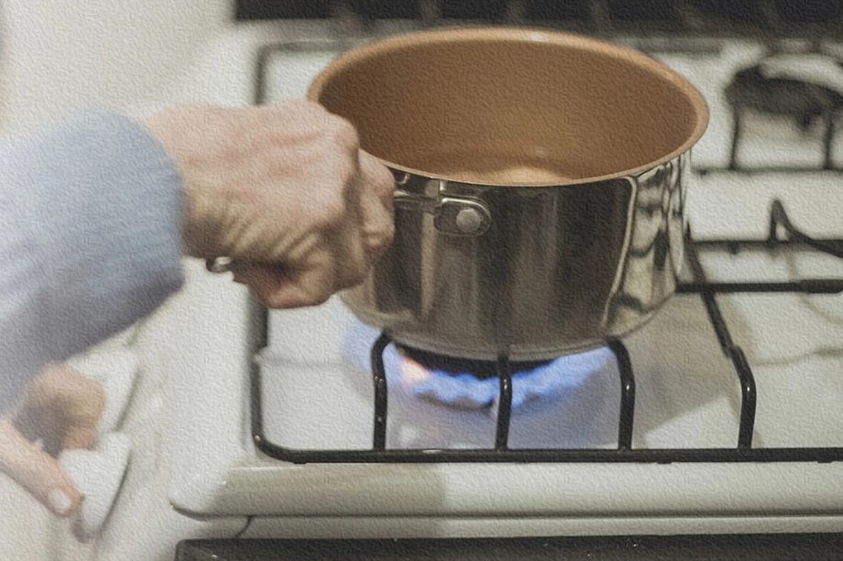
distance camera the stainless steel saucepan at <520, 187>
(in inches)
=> 26.0 inches
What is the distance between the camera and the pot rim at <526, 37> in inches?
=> 32.3 inches
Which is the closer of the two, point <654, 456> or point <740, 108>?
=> point <654, 456>
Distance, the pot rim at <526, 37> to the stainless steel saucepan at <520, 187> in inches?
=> 7.1 inches
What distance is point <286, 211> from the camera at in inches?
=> 25.8 inches
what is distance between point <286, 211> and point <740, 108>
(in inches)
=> 14.3 inches
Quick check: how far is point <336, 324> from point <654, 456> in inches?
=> 7.1 inches
